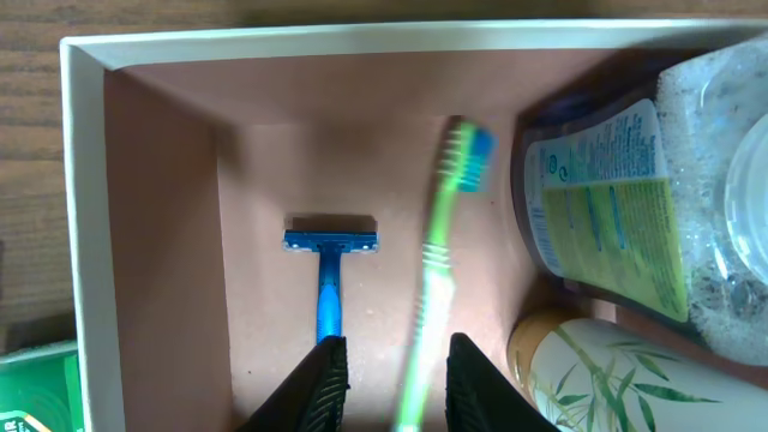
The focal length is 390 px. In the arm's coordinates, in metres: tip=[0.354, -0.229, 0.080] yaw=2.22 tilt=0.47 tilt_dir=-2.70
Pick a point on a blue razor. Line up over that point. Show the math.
Blue razor: at (331, 244)
Where the gripper would land: (365, 289)
Offset right in the picture ~ -0.015 m
Offset up in the picture ~ 0.021 m
Picture right, in the arm's axes = (cos(yaw), sin(yaw)) = (cos(2.22), sin(2.22)) = (-0.605, 0.797)
Picture up, in the arm's axes = (-sin(yaw), cos(yaw)) = (-0.797, -0.605)
Move = offset right * picture right + offset up * picture up = -0.015 * (-0.605, 0.797) + 0.021 * (-0.797, -0.605) = (-0.008, -0.025) m
Goal = tip + move = (0.354, -0.229) + (-0.008, -0.025) = (0.346, -0.254) m
Distance to move = sqrt((-0.008)**2 + (-0.025)**2) = 0.026 m
Lined up already (within 0.02 m)? 0.026 >= 0.02, so no
